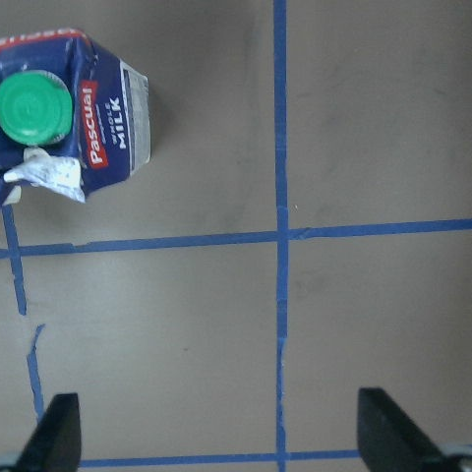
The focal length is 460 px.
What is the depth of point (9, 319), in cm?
44.0
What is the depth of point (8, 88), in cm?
19.6
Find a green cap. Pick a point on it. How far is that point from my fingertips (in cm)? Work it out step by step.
Where the fingertips would meet: pixel (215, 400), depth ~ 16.0 cm
Green cap: pixel (32, 100), depth ~ 19.6 cm
Ahead = object depth - fingertip depth = 19.6 - 16.0 = 3.6 cm
Right of the fingertips ~ -7.6 cm
Down from the fingertips ~ -11.6 cm
Total distance = sqrt(ahead**2 + right**2 + down**2) = sqrt(3.6**2 + (-7.6)**2 + (-11.6)**2) = 14.3 cm
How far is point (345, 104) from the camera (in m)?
0.38
